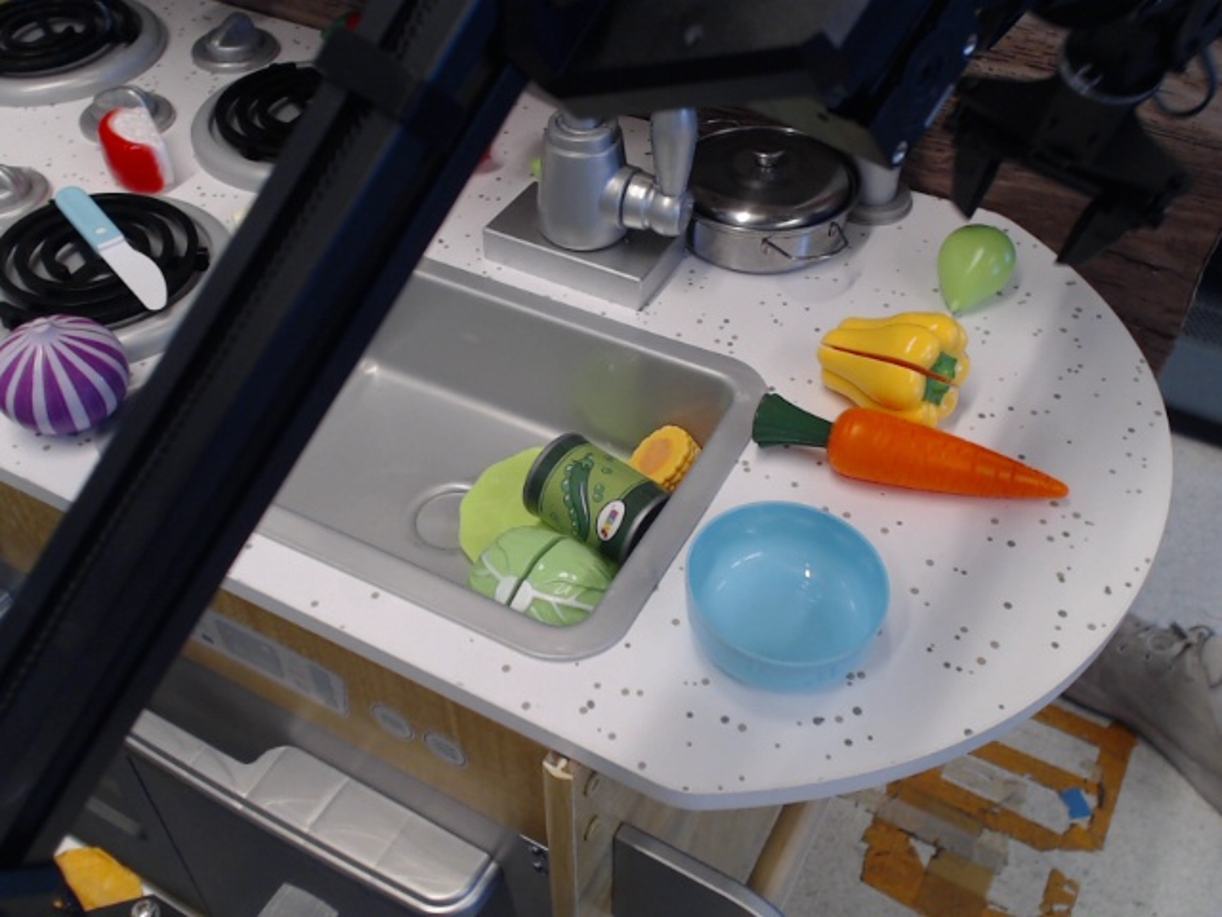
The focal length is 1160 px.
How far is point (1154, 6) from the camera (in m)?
0.368
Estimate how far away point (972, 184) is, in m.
0.522
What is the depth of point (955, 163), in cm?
51.7
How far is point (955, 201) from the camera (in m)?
0.540
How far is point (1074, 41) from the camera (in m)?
0.446
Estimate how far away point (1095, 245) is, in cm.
51.5
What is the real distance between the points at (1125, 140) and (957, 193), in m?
0.076
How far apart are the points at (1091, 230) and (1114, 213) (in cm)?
1.7
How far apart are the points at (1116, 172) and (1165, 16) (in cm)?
8.1
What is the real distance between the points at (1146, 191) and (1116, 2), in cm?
18.0
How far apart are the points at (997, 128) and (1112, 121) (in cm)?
6.1
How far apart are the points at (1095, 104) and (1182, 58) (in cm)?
3.3
